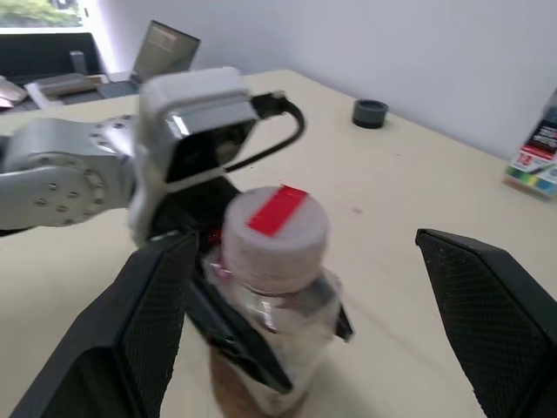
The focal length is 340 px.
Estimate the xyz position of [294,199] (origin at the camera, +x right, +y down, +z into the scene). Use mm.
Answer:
(8, -3, 133)

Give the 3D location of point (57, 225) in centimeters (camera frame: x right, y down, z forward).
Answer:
(-14.7, 1.2, 22.8)

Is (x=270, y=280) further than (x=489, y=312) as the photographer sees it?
Yes

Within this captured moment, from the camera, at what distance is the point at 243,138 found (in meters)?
0.164

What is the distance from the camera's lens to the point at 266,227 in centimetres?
11.8

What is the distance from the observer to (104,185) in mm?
226

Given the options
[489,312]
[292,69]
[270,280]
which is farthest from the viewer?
[292,69]

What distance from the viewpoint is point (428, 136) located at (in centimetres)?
65.3

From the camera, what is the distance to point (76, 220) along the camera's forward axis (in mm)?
233

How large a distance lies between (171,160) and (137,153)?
0.121ft

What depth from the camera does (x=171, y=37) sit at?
3.691ft

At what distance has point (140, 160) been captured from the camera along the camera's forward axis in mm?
173

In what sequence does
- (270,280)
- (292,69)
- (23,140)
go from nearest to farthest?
(270,280)
(23,140)
(292,69)

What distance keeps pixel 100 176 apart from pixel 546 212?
0.562 meters

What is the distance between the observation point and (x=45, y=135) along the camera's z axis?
212mm

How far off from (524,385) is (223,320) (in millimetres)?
95

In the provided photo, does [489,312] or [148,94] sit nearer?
[489,312]

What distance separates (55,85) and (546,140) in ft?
4.284

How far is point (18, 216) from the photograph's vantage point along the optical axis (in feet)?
0.683

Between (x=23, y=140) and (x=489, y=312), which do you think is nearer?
(x=489, y=312)

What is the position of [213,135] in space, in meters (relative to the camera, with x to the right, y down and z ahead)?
(-0.026, -0.031, 0.147)

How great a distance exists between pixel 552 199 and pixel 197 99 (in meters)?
0.578
